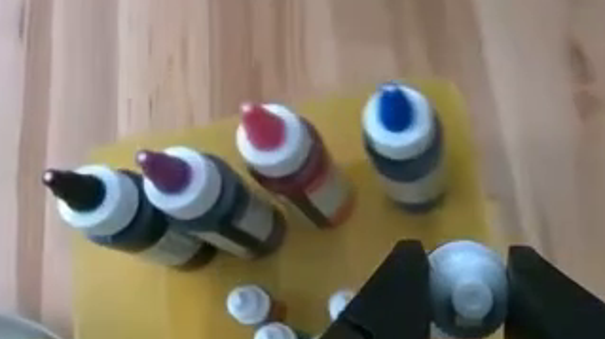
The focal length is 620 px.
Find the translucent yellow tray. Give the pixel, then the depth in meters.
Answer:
(118, 322), 0.350 meters

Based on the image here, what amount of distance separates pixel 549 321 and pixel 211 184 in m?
0.20

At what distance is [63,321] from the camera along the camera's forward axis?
14.13 inches

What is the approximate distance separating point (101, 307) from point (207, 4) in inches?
7.49

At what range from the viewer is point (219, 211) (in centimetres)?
27.0

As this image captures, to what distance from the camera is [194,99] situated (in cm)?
38.4

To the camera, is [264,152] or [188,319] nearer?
[264,152]

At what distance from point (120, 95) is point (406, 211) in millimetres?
189

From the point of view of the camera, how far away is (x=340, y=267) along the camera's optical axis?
327 millimetres

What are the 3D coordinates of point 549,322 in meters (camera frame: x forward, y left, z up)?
(0.073, -0.031, -0.019)

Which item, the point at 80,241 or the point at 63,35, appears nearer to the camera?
the point at 80,241

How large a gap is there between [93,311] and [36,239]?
5.7 centimetres

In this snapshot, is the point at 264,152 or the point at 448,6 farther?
the point at 448,6

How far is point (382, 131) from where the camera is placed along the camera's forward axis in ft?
0.79

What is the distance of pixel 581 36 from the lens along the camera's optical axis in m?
0.33

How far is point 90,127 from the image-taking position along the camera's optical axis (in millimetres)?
395

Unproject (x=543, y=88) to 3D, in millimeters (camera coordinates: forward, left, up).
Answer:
(328, -136, 46)

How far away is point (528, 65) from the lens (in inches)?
13.18

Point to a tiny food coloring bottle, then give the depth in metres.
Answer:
(471, 286), 0.092 metres
